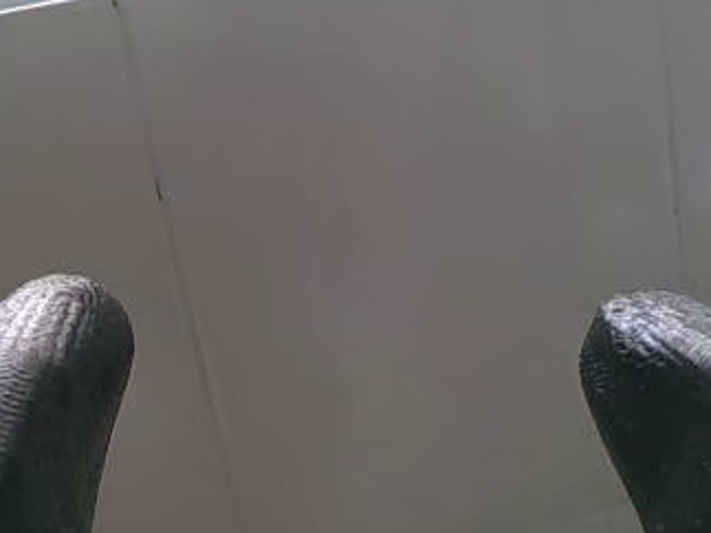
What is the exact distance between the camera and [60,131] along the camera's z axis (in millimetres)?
271

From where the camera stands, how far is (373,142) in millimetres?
305

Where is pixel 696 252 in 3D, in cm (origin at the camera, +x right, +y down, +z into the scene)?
(13.5, -0.6, 36.3)

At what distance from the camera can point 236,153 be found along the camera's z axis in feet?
0.955

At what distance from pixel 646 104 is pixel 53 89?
21.3 cm

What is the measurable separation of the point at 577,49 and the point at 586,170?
4.5 centimetres

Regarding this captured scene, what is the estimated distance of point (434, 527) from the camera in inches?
14.12

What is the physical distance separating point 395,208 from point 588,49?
0.091 m

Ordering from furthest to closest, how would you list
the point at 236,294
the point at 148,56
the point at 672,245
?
the point at 672,245
the point at 236,294
the point at 148,56

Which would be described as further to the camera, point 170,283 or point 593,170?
point 593,170

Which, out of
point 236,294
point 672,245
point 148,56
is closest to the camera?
point 148,56

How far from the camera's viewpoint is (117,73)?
0.272m

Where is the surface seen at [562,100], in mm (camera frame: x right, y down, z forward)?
(74, -60, 325)

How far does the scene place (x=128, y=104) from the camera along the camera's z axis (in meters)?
0.275

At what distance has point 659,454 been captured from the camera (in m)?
0.088

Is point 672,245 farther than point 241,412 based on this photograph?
Yes

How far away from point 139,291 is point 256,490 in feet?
0.291

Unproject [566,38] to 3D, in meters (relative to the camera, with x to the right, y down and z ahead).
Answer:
(0.075, -0.081, 0.319)

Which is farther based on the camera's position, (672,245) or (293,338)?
(672,245)

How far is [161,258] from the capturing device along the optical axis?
29.3cm

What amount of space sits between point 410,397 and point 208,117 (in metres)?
0.130

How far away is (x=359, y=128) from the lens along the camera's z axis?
0.303 meters

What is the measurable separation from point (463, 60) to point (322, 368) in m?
0.120
